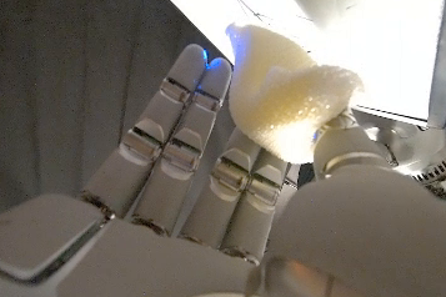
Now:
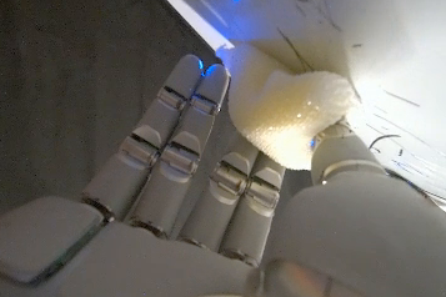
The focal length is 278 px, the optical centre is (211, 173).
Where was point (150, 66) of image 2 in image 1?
[93, 24]
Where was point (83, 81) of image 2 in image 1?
[22, 34]
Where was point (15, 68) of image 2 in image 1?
out of view
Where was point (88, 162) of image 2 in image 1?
[32, 120]
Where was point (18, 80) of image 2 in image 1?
out of view
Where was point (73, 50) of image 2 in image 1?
[9, 0]
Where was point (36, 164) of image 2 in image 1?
out of view
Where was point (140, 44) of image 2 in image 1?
out of view
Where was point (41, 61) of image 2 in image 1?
out of view
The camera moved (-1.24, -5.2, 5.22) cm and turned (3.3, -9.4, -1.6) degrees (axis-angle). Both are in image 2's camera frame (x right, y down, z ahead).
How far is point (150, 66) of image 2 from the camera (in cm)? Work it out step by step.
Same point in image 1: (93, 24)
Lens distortion: small, but non-square pixels can throw off triangulation
Depth ≈ 51.8 cm
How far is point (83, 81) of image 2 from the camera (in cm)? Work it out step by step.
Same point in image 1: (22, 34)
Lens distortion: small, but non-square pixels can throw off triangulation
Depth ≈ 47.6 cm
